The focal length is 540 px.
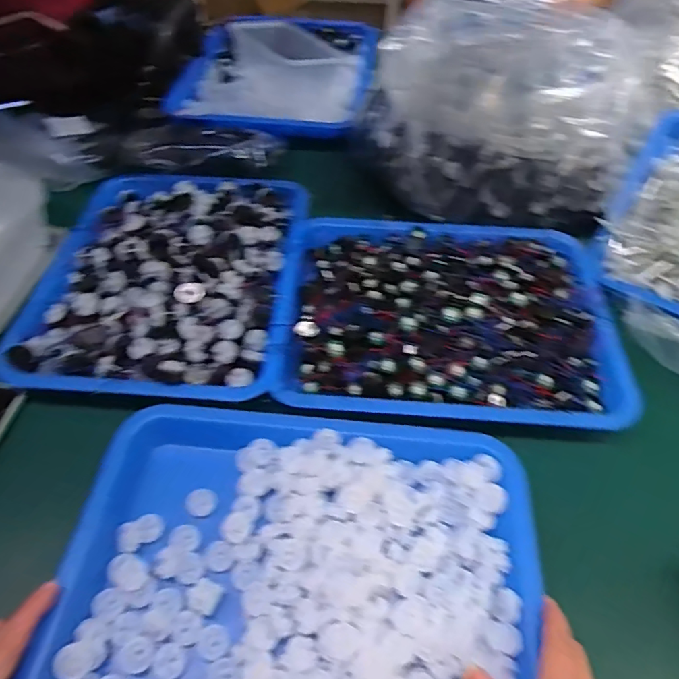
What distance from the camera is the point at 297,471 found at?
42.4 cm

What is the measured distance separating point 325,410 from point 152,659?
0.21 metres

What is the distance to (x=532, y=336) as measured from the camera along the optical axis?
19.34 inches

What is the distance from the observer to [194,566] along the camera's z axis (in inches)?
15.31

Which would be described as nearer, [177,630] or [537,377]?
[177,630]

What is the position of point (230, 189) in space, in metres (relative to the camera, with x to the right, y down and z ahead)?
(-0.123, -0.170, 0.602)

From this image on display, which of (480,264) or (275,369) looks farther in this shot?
(480,264)

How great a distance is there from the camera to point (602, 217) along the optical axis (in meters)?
0.60

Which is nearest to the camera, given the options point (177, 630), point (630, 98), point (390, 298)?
point (177, 630)

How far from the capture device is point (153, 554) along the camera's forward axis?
0.39 metres

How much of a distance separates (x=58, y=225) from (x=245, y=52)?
38.2 cm

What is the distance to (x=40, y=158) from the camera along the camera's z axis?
0.58 metres

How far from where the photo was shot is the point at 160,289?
0.50 metres

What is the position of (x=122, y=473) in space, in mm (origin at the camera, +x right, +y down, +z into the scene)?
(-165, 102, 409)

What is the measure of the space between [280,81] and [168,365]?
514 millimetres

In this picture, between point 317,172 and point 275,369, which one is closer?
point 275,369

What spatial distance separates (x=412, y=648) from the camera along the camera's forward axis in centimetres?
35.1

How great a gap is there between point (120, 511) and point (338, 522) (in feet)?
0.54

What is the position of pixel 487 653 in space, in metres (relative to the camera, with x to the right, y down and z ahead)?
(0.095, 0.200, 0.353)

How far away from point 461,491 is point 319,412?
0.427 feet

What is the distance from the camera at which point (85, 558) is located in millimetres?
371

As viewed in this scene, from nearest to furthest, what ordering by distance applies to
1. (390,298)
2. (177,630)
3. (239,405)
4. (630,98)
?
(177,630) → (239,405) → (390,298) → (630,98)

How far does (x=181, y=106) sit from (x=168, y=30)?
0.354 ft
